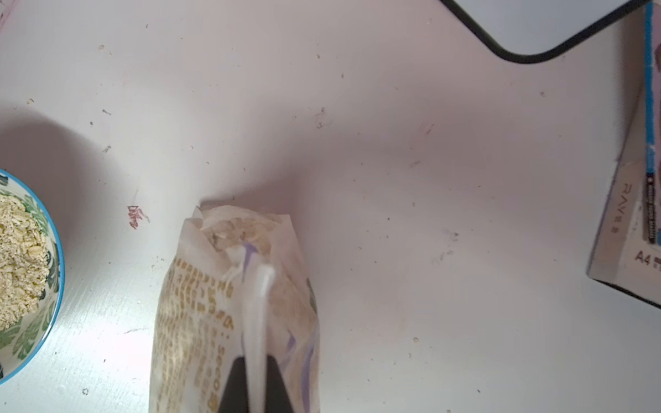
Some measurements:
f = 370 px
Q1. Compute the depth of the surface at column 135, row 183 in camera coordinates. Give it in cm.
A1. approx. 24cm

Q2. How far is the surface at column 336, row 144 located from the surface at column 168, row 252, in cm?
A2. approx. 14cm

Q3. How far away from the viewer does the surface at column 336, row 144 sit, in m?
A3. approx. 0.29m

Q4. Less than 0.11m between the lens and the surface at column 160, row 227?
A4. no

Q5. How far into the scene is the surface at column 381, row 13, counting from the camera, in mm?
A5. approx. 293mm

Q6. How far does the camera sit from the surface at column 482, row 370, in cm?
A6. approx. 33cm

